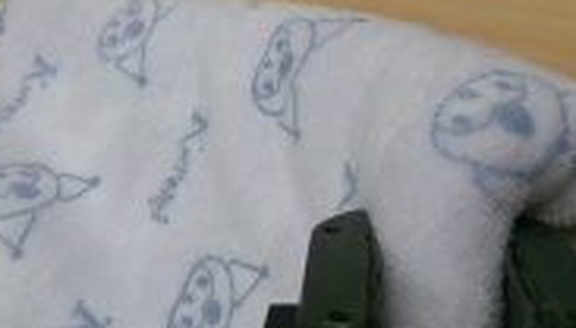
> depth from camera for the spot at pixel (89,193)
Somewhere near 16.3 cm.
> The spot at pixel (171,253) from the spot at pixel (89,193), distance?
Roughly 3.8 cm in a straight line.
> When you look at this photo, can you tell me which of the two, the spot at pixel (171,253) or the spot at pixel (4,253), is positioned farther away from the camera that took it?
The spot at pixel (4,253) is farther.
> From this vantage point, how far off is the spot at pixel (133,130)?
It's 16.8 cm away.
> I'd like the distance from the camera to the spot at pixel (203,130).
14.9 cm, roughly.
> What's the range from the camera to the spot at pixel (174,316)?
The camera is 12.4 cm from the spot at pixel (174,316).
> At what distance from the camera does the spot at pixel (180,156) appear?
15.0 cm or so.
